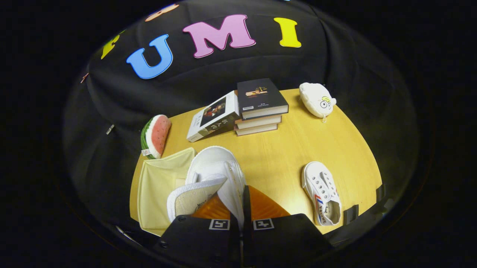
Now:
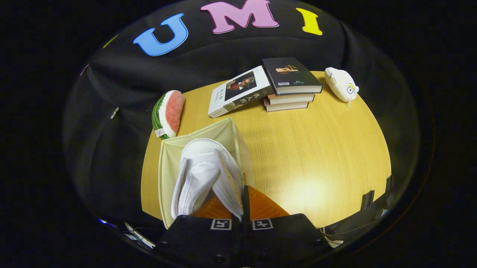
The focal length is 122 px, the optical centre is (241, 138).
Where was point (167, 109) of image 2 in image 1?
[153, 132]
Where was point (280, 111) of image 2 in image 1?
[250, 134]
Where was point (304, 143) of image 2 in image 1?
[270, 164]
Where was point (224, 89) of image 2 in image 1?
[201, 115]
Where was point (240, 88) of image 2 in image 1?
[213, 114]
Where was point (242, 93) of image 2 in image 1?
[213, 119]
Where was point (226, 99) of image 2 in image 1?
[201, 125]
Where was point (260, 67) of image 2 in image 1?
[232, 92]
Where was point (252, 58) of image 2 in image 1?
[230, 81]
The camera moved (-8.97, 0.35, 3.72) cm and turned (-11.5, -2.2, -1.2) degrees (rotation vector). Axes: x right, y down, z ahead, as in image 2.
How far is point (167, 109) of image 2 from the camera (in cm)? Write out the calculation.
In image 1: (153, 132)
Lens distortion: too large to triangulate
Depth by eye ≈ 43.0 cm
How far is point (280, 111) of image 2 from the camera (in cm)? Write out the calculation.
In image 1: (250, 134)
Lens distortion: too large to triangulate
Depth by eye ≈ 42.9 cm
